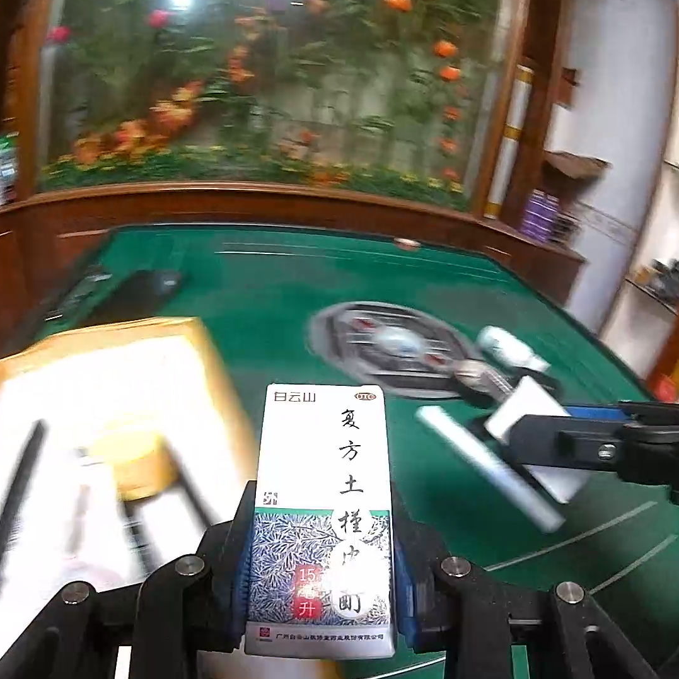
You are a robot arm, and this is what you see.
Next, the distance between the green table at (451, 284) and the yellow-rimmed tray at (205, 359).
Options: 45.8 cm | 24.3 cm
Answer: 45.8 cm
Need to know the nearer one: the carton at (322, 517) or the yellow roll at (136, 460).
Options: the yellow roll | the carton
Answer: the carton
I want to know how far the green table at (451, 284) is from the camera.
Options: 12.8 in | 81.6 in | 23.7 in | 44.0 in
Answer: 23.7 in
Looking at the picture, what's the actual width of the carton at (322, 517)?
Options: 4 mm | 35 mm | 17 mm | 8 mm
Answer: 35 mm
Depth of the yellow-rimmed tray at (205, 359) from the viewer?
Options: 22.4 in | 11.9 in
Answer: 11.9 in
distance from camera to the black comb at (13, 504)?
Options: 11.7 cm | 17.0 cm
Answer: 17.0 cm
